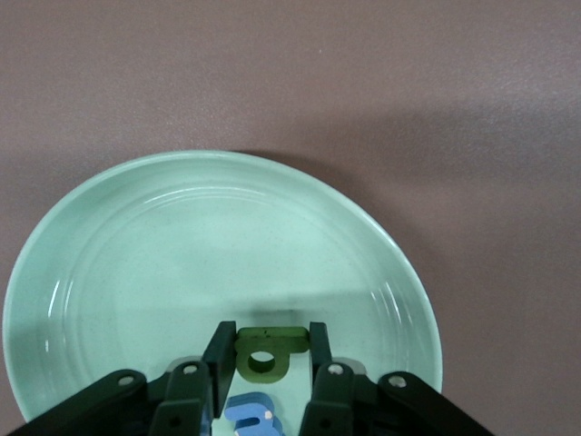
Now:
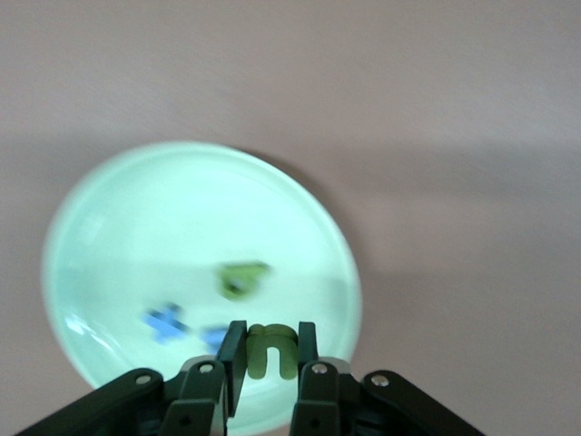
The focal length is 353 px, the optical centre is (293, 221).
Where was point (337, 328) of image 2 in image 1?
hidden
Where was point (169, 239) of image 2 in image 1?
[165, 285]
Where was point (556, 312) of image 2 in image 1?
out of view
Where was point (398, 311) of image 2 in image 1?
[493, 353]
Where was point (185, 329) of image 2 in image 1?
hidden
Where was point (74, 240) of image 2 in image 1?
[38, 301]
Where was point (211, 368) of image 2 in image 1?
on the gripper
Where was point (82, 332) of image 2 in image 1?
hidden
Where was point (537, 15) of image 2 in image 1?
out of view
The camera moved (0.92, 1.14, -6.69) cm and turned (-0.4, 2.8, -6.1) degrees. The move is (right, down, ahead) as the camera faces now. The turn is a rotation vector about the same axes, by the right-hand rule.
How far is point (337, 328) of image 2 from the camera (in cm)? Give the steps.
Same point in image 1: hidden, so can't triangulate
Estimated depth: about 22.7 cm
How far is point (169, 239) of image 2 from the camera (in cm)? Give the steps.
Same point in image 1: (165, 285)
Lens distortion: small
With the camera's turn undone = (165, 285) rotated by (0.4, -2.8, 6.1) degrees = (139, 269)
Parallax in x = 139 - 169 = -30 px
Pixels from centre = 139 - 293 = -154 px
Depth = (focal length * move right - pixels from centre * move ahead) / parallax = (353 * 0.92 - (-154) * (-6.69)) / (-30) = (324.76 - 1030.26) / (-30) = -705.5 / (-30) = 23.5 cm
